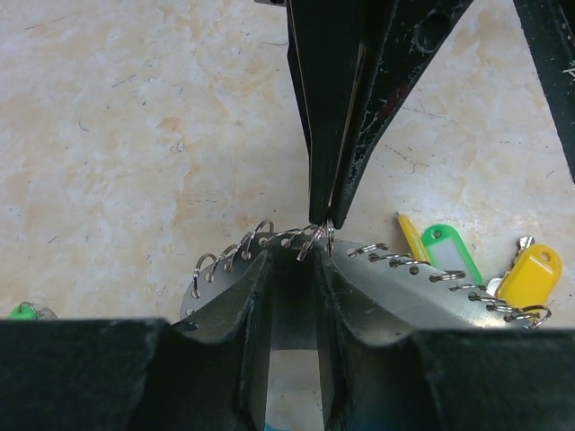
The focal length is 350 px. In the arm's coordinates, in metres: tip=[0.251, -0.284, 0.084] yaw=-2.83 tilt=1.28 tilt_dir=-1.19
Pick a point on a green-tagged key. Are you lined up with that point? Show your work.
Green-tagged key: at (444, 244)
Going straight down, the gripper lands at: (298, 265)
Error right in the image ≈ 0.073 m
Error up in the image ≈ 0.025 m
Image right, in the arm's axes = (cos(yaw), sin(yaw)) = (cos(-2.83), sin(-2.83)) = (-0.952, -0.307)
Image up, in the arm's axes = (-sin(yaw), cos(yaw)) = (0.307, -0.952)
Move = error right * image right + error up * image up = 0.073 * (-0.952, -0.307) + 0.025 * (0.307, -0.952) = (-0.062, -0.046) m
Target = tip + move = (0.251, -0.284) + (-0.062, -0.046) = (0.189, -0.330) m
Length of the move = sqrt((-0.062)^2 + (-0.046)^2) = 0.077 m
Lined up (within 0.02 m)? 0.077 >= 0.02, so no
